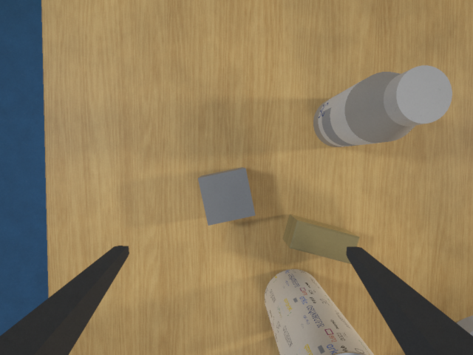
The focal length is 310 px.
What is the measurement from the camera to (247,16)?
278 mm

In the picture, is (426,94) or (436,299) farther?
(436,299)

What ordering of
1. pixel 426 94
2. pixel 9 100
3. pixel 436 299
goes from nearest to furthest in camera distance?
pixel 426 94 < pixel 436 299 < pixel 9 100

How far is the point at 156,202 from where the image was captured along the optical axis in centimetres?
28.4

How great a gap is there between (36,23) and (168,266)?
114.0cm

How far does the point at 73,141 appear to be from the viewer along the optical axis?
277mm

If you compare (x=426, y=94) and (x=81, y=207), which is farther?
(x=81, y=207)

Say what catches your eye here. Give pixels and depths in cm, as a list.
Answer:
- can [308, 318]: 20.2 cm
- cube [226, 196]: 24.7 cm
- bottle [384, 107]: 17.8 cm
- block [318, 238]: 25.9 cm

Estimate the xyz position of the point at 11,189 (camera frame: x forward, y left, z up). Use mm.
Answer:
(1074, 772, -42)

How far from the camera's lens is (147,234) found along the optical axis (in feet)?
0.935

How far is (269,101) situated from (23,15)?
3.814 ft

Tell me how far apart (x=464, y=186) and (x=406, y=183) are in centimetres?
5.7

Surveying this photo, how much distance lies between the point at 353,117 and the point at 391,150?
0.376 ft

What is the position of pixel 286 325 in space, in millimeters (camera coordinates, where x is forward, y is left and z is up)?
(211, -34, -100)

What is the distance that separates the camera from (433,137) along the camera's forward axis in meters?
0.292

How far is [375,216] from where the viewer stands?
294 millimetres

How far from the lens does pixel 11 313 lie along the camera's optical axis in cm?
109.7

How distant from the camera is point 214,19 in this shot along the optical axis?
0.277 metres
